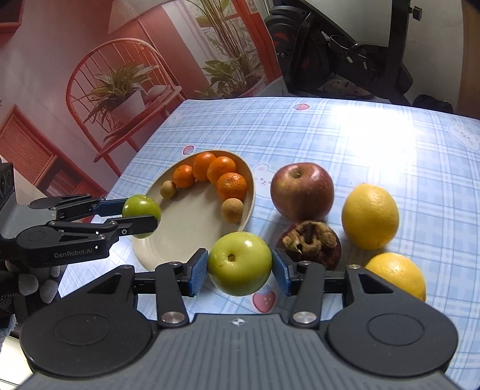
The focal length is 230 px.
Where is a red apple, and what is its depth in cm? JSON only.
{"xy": [302, 187], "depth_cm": 19.9}
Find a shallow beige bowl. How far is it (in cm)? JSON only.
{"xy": [192, 222], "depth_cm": 30.1}
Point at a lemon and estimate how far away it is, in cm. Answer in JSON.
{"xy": [370, 210], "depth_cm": 16.3}
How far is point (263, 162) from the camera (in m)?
0.319
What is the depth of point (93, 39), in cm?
51.4
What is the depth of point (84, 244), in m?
0.148
